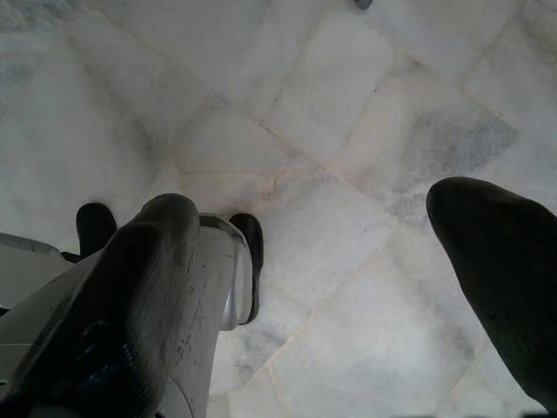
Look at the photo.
What depth does the camera see the point at (242, 216) at? Roughly is fine. Spell it out.
Sixty-three centimetres.
Estimate depth: the point at (527, 378). Roughly is fine. Spell it out.
Seven centimetres.
Is the point at (506, 338) or is the point at (305, 287) the farther one from the camera?
The point at (305, 287).
Checking: how far is the point at (66, 57) from the point at (527, 378)? Roughly is fine. Spell it out.
Seventy-eight centimetres.
Compute the norm of the vector from the point at (305, 287) to the point at (328, 247). Roughly is fine. Spell it out.
Eight centimetres.
Roughly how far is the point at (161, 92) from the point at (242, 216) in the actual scene? Roughly is fine. Spell it out.
Twenty-seven centimetres.
